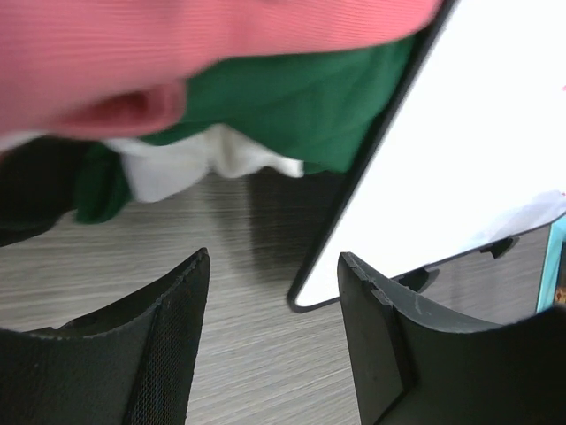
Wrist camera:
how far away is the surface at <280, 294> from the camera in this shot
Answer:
243 mm
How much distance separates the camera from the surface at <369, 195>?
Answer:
160 mm
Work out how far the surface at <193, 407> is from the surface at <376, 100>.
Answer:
205 mm
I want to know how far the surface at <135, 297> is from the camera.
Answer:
93 mm
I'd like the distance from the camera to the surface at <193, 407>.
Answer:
213 mm
